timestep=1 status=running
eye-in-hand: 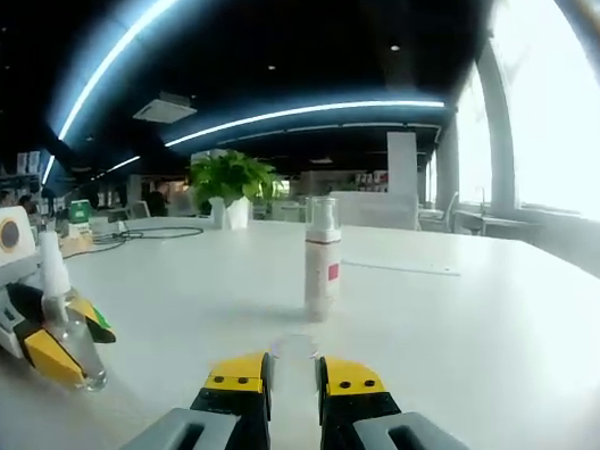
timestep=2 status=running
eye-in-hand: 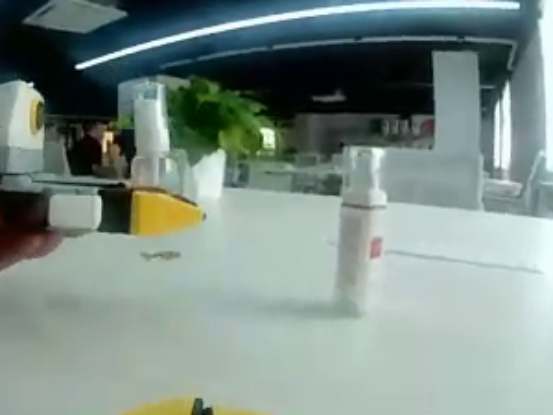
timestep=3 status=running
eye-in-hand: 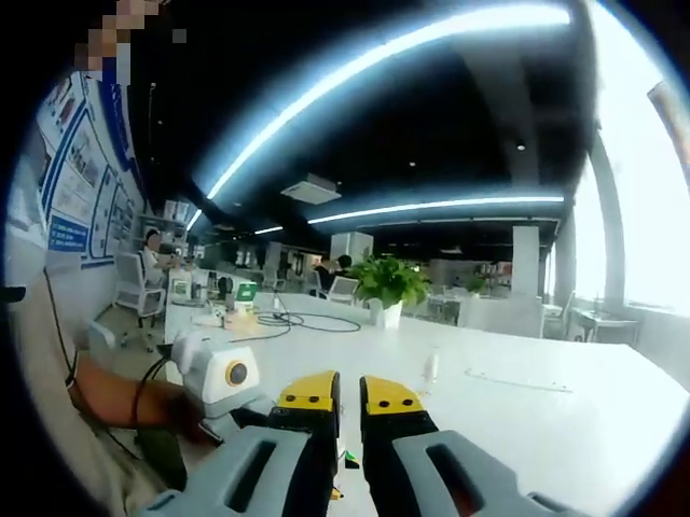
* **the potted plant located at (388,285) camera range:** 91.9 cm
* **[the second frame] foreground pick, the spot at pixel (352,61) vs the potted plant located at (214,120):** the potted plant located at (214,120)
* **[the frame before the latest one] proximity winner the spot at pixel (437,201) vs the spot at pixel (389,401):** the spot at pixel (389,401)
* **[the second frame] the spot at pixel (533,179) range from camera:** 223.6 cm
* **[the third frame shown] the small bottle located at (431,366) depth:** 30.4 cm
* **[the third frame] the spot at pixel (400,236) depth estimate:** 541.7 cm
